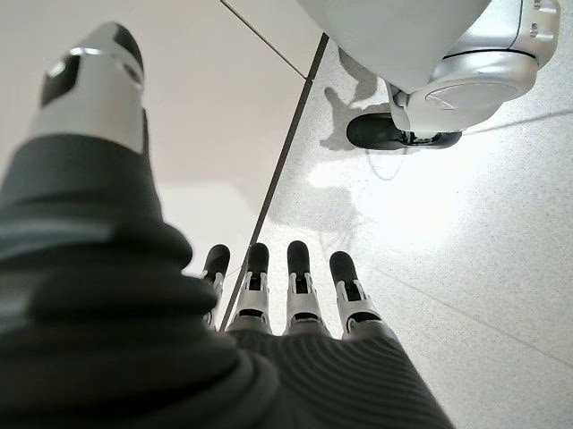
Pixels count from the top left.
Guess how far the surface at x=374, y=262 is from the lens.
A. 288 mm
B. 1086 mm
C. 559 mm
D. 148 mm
C.
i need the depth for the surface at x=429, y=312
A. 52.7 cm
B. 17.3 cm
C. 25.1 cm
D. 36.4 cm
A.
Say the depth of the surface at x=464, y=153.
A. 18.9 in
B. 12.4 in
A.
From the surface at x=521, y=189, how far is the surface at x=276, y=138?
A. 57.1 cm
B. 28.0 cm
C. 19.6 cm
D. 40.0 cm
D.
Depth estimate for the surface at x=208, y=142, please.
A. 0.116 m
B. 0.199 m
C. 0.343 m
C.
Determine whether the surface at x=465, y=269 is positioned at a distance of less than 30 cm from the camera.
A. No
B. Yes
A.
